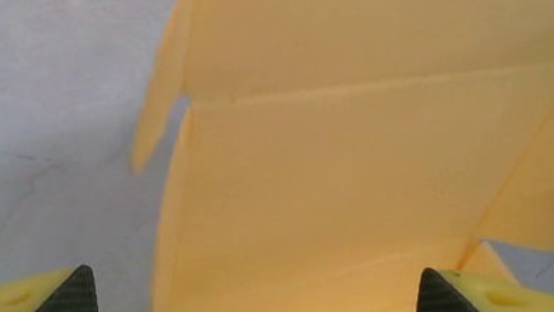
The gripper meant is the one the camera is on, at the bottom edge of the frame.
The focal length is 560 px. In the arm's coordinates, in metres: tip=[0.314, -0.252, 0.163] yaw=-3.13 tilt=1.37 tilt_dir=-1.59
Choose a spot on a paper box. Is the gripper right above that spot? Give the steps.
Paper box: pixel (392, 114)
Going straight down, the gripper lands: below the picture
Offset right in the picture ≈ 0.042 m
Offset up in the picture ≈ 0.071 m
Picture right, in the arm's axes = (cos(yaw), sin(yaw)) = (cos(-3.13), sin(-3.13)) = (-1.000, -0.012)
Picture up, in the arm's axes = (-sin(yaw), cos(yaw)) = (0.012, -1.000)
Move = offset right · picture right + offset up · picture up = 0.042 · (-1.000, -0.012) + 0.071 · (0.012, -1.000) = (-0.041, -0.072) m
New position = tip + move = (0.314, -0.252) + (-0.041, -0.072) = (0.273, -0.324) m
Distance to move = √((-0.041)² + (-0.072)²) = 0.083 m
Lined up (within 0.02 m)? 0.083 ≥ 0.02, so no
